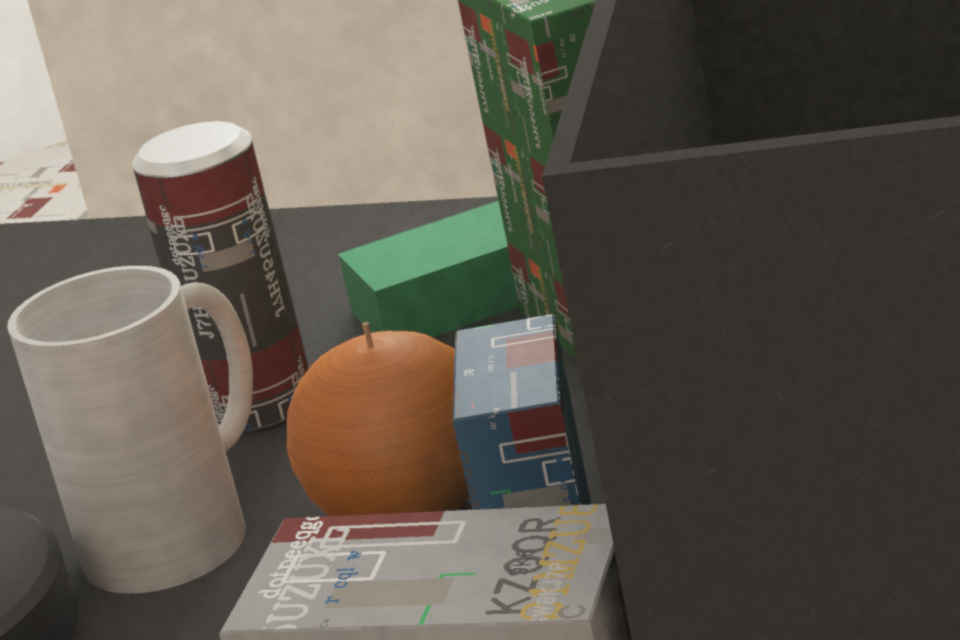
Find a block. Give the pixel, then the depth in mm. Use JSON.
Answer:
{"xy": [433, 275], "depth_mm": 1086}

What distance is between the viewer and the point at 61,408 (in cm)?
90.1

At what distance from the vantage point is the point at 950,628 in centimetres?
70.8

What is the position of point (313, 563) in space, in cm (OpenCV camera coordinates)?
(-5.6, 8.2, 77.7)

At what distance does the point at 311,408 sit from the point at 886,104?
0.999 feet

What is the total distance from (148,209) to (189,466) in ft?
0.450

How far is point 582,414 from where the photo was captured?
998mm

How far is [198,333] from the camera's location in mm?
1019

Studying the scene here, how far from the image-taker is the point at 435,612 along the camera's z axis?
2.411 ft

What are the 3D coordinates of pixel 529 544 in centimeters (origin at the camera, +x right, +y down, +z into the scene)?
(1.6, 7.4, 76.1)

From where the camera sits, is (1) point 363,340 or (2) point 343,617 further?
(1) point 363,340

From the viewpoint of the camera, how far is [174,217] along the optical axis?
0.993 meters

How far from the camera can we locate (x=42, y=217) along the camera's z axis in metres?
3.491

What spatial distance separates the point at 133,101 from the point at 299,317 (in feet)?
1.493

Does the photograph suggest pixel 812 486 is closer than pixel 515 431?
Yes

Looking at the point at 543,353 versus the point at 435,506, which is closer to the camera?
the point at 543,353

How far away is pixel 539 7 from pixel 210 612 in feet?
0.932

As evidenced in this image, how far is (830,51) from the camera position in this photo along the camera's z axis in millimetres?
1020
